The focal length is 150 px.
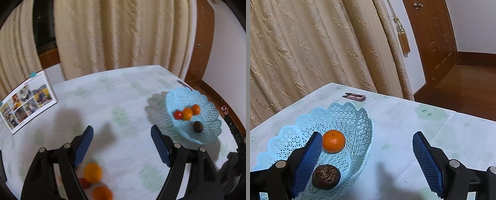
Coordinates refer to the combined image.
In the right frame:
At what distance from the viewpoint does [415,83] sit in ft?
4.69

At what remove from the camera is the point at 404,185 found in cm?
15.1

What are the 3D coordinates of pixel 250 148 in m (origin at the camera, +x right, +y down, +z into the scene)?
(-0.387, 0.161, 0.340)

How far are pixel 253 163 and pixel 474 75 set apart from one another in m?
2.19

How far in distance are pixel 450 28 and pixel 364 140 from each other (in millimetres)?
2259

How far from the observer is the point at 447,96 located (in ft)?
4.97

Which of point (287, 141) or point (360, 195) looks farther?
point (287, 141)

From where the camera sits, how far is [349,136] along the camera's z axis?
0.24 m

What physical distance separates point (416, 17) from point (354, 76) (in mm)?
967

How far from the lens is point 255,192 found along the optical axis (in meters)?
0.05

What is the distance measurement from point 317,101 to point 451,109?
50.26 inches

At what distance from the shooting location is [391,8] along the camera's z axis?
106.0 cm

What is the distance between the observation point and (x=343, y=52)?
822mm

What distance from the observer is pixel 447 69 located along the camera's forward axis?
1865 mm

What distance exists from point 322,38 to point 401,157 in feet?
2.36

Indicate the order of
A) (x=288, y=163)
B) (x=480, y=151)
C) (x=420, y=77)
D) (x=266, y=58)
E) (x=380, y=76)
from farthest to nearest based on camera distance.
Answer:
(x=420, y=77), (x=380, y=76), (x=266, y=58), (x=480, y=151), (x=288, y=163)

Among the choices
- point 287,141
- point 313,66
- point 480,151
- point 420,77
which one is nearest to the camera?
point 480,151

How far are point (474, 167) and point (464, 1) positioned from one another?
2.28 m

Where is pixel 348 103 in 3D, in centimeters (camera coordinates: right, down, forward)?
(-4.2, 0.6, 25.2)

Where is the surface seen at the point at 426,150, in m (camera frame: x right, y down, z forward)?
(0.035, 0.033, 0.089)

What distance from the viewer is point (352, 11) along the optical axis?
2.546 feet

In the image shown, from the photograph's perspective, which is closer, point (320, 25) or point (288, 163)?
point (288, 163)

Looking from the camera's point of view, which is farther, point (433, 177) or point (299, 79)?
point (299, 79)
